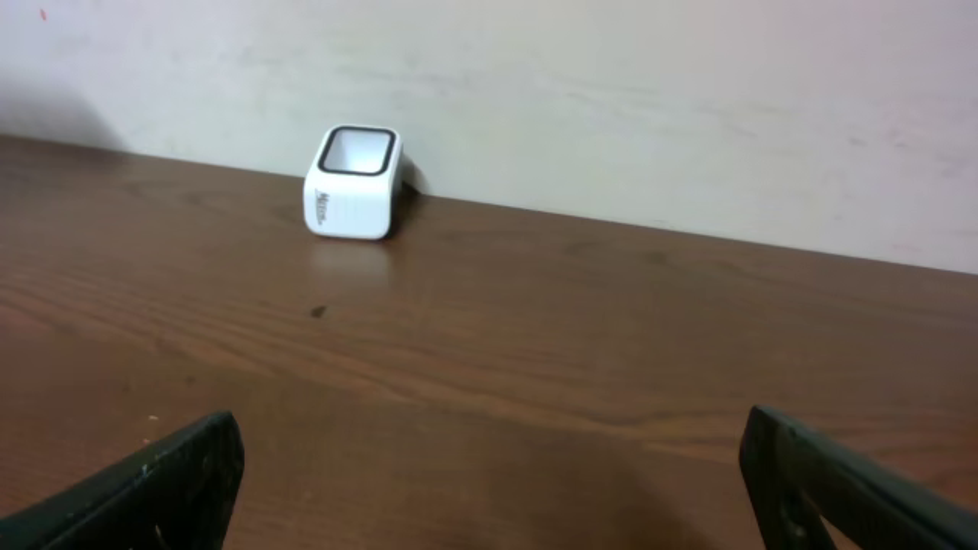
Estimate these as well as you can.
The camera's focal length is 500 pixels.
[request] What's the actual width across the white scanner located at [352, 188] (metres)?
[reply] Roughly 0.091 m
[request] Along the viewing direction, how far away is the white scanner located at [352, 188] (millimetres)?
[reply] Roughly 483 mm
